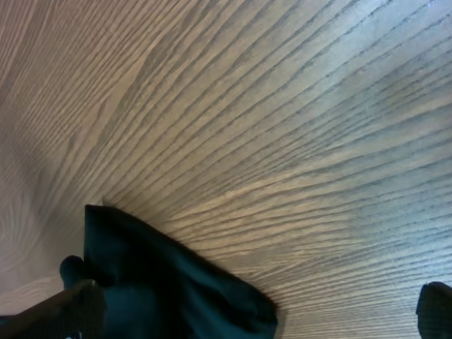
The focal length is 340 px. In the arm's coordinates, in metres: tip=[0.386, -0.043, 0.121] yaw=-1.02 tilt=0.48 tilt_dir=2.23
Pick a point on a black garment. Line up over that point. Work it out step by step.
Black garment: at (188, 316)
Spot straight below the gripper: (363, 147)
Error right in the picture: about -0.149 m
Error up in the picture: about -0.220 m
Picture right, in the arm's axes = (cos(yaw), sin(yaw)) = (cos(-1.02), sin(-1.02)) = (0.523, -0.852)
Picture up, in the arm's axes = (-sin(yaw), cos(yaw)) = (0.852, 0.523)
Move = error right * picture right + error up * picture up = -0.149 * (0.523, -0.852) + (-0.220) * (0.852, 0.523) = (-0.265, 0.012) m
Target = tip + move = (0.386, -0.043) + (-0.265, 0.012) = (0.121, -0.031) m
Length of the move = sqrt((-0.265)^2 + 0.012^2) = 0.265 m
Lined up already (within 0.02 m)? 0.265 >= 0.02, so no
